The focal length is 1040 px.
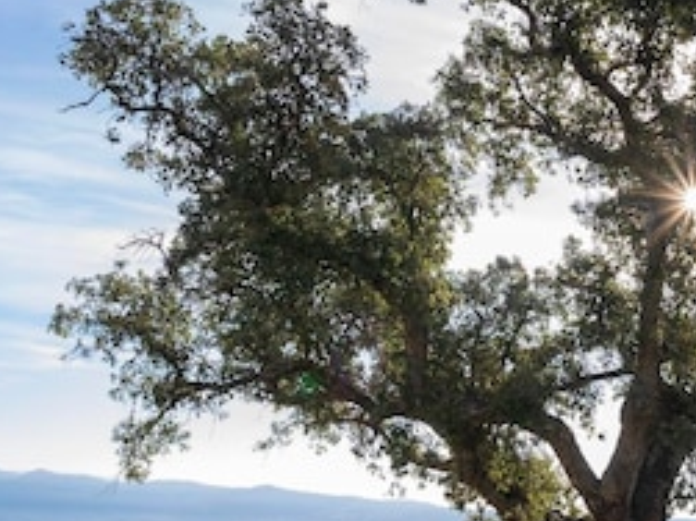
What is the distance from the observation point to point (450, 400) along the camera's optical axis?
497 inches

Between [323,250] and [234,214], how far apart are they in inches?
53.7

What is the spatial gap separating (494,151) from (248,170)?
152 inches

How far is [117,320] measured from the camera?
14.1 m

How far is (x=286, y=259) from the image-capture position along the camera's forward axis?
12.4m

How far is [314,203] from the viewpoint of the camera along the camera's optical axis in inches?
526

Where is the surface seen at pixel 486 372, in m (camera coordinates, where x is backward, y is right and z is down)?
(-13.24, 1.80, 1.45)

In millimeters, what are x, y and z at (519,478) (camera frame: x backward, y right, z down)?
(-14071, 2377, 3012)

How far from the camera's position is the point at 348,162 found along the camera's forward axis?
12964 mm

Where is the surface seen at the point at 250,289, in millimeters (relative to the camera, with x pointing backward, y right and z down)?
(-12959, -1151, 360)

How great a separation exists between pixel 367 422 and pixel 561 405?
2598 mm

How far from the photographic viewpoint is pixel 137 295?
1443 cm

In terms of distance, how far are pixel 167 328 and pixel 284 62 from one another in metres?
3.85

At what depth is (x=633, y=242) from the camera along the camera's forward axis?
46.3ft

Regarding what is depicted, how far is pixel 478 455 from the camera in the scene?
43.4 ft

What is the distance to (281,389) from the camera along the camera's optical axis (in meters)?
13.9

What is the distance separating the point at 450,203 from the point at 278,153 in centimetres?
254

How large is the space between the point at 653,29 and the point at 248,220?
5.75 metres
